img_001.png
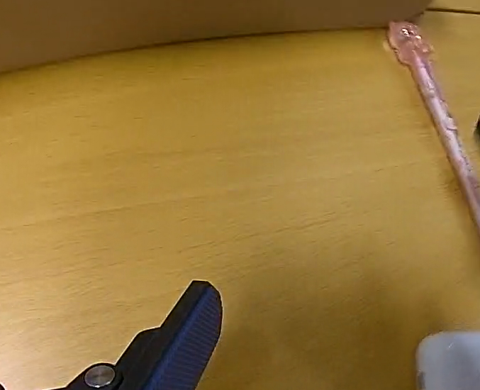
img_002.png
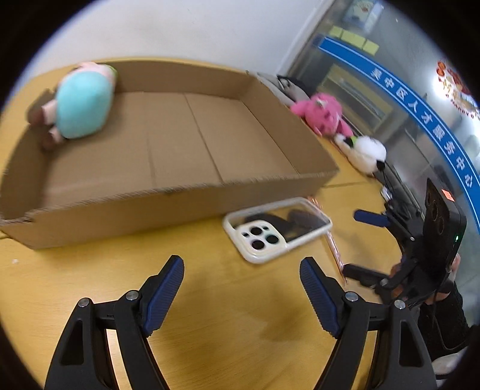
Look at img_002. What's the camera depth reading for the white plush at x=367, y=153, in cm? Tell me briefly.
About 46.3 cm from the camera.
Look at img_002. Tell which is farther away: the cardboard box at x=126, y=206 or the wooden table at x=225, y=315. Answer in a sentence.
I think the wooden table.
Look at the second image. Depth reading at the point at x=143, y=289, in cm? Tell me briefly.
7.5 cm.
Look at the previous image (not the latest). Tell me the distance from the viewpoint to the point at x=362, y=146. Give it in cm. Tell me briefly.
About 21.0 cm.
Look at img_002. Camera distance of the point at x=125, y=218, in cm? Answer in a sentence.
The camera is 13.0 cm from the point at x=125, y=218.
